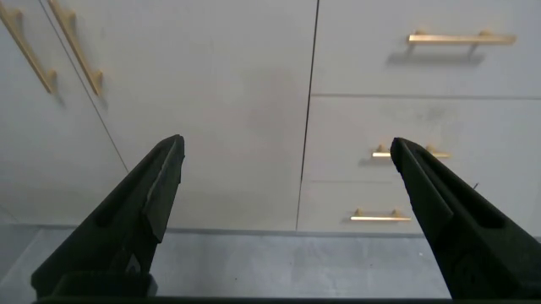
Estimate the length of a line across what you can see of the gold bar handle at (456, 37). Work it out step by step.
True size ≈ 16.2 cm
Endpoints: (408, 37), (516, 37)
Apparent size = 516 − 408 = 108 px
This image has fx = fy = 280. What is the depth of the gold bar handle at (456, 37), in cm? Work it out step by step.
Depth = focal length × true size ÷ apparent size = 280 × 16.2 ÷ 108 = 42.0 cm
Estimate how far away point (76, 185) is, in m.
0.709
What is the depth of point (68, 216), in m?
0.829
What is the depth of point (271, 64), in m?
0.450
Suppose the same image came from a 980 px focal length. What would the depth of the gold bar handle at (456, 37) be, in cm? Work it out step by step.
Depth = focal length × true size ÷ apparent size = 980 × 16.2 ÷ 108 = 147.0 cm
